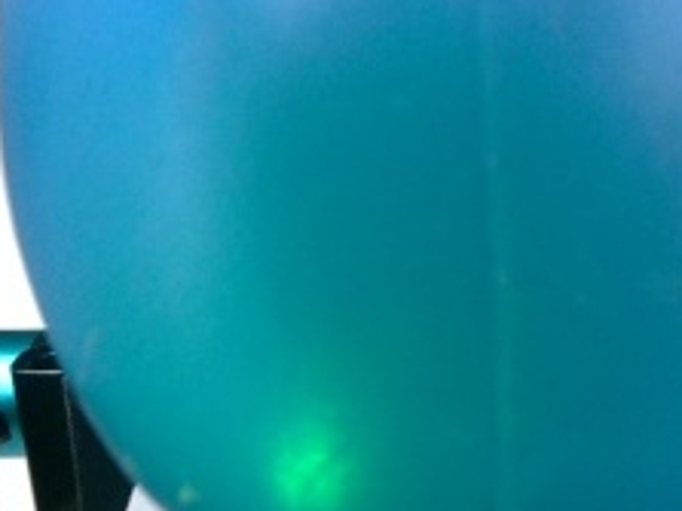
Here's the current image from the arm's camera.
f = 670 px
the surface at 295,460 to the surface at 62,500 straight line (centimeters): 6
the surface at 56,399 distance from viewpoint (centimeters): 9
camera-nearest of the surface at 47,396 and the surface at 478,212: surface at 478,212
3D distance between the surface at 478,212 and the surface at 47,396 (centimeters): 7
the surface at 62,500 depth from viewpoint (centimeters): 10
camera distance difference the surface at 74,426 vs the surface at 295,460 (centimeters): 3
